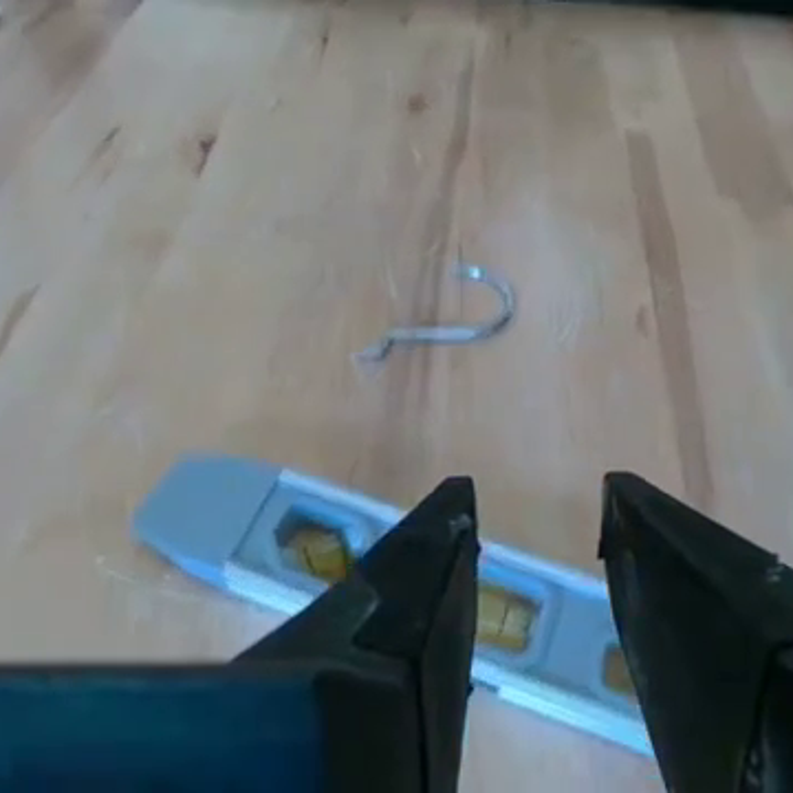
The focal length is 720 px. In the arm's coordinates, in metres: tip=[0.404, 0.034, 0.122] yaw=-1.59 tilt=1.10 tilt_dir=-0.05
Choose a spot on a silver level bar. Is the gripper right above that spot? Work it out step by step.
Silver level bar: pixel (243, 525)
Going straight down, the gripper lands at: (480, 754)
Gap right in the image ≈ -0.075 m
Gap up in the image ≈ 0.061 m
Image right, in the arm's axes = (cos(yaw), sin(yaw)) = (cos(-1.59), sin(-1.59)) = (-0.019, -1.000)
Image up, in the arm's axes = (-sin(yaw), cos(yaw)) = (1.000, -0.019)
Move = gap right · image right + gap up · image up = -0.075 · (-0.019, -1.000) + 0.061 · (1.000, -0.019) = (0.062, 0.074) m
Goal = tip + move = (0.404, 0.034) + (0.062, 0.074) = (0.466, 0.108) m
Length of the move = √(0.062² + 0.074²) = 0.097 m
Lined up (within 0.02 m)? 0.097 ≥ 0.02, so no
